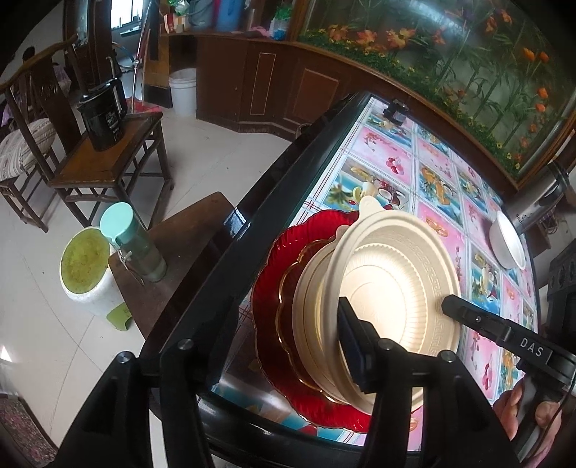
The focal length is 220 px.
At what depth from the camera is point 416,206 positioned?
0.317m

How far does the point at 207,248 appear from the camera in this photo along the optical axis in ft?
0.715

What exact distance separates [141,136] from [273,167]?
26.74 inches

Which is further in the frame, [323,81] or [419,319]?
[323,81]

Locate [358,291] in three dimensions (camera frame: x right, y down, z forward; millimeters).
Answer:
(55, 35, 159)

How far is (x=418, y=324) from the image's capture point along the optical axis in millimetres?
161

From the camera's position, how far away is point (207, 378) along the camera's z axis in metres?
0.067

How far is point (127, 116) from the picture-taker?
664 millimetres

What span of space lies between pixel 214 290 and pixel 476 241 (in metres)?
0.472

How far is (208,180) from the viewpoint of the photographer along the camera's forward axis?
1.189m

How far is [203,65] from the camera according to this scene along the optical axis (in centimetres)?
106.0

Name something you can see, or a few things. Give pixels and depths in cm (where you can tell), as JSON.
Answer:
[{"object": "green bottle", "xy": [133, 244], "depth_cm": 29.6}, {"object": "smaller red gold-rimmed plate", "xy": [288, 310]}, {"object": "kettle", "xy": [103, 115]}, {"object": "top cream bowl", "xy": [396, 284], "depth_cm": 17.0}, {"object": "white bowl", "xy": [508, 241]}, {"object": "large red plate", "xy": [274, 324], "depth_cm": 15.9}]

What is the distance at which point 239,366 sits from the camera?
16.3 centimetres

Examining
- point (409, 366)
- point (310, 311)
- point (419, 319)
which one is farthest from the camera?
point (419, 319)

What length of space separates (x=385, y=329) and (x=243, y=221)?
0.176m

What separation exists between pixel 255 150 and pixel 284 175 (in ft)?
4.093

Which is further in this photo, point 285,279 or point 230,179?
point 230,179

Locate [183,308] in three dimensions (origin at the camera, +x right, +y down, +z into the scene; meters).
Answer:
(-0.092, 0.058, 0.179)
